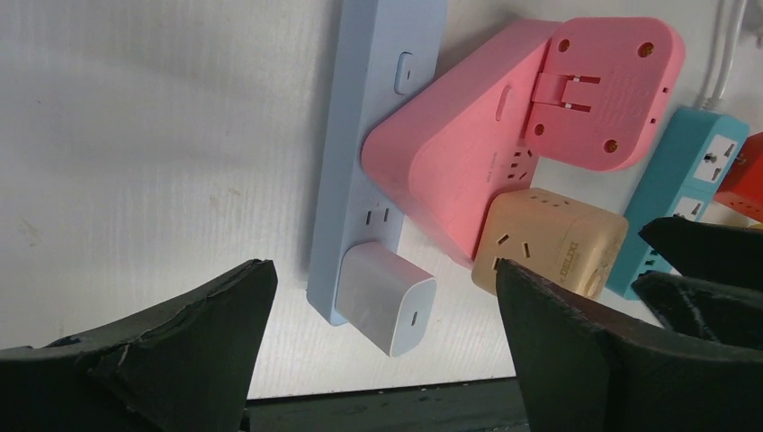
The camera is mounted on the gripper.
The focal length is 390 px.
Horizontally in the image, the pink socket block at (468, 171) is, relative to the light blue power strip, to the right.
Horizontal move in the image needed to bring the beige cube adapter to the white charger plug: left.
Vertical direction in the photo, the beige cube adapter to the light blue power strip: up.
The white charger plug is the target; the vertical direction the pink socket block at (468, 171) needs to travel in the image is down.
